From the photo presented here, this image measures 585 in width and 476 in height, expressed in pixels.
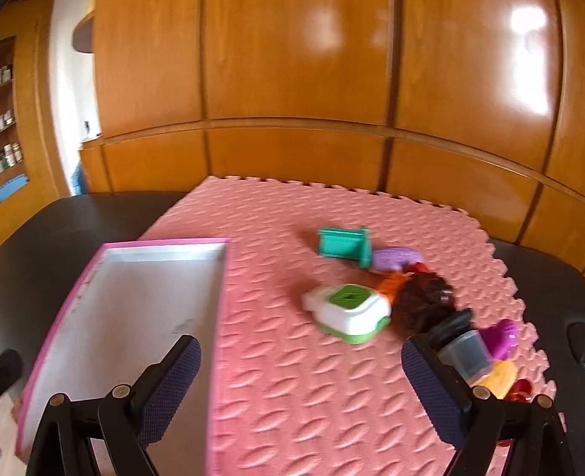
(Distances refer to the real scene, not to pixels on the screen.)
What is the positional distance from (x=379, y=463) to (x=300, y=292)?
0.628ft

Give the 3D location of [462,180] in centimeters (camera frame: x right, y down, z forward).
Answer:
(34.9, -12.7, 44.8)

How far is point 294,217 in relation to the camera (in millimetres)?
415

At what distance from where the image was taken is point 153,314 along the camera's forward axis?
238mm

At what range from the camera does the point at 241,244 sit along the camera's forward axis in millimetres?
351

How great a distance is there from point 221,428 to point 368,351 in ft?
0.482

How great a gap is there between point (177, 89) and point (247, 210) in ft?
1.134

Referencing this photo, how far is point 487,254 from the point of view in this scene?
350 mm

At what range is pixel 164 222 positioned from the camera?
1.302ft

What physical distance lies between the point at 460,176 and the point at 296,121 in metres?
0.352

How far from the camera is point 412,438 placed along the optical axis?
143 mm

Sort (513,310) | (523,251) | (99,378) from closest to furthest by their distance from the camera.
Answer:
(99,378) → (513,310) → (523,251)

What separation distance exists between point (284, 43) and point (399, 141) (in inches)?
11.44

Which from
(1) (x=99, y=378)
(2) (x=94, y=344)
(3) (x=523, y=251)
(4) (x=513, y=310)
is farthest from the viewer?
(3) (x=523, y=251)

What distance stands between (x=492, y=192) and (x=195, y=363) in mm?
605

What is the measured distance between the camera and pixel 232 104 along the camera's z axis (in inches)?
18.86

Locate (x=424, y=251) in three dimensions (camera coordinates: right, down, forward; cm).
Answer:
(19.6, 1.7, 35.1)

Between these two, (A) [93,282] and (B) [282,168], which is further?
(B) [282,168]

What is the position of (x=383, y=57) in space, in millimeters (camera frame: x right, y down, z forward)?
(158, -330, 367)

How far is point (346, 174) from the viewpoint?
0.512 meters

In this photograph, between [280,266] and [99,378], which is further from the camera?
[280,266]

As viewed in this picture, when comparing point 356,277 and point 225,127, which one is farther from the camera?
point 225,127

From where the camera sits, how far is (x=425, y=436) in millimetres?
142
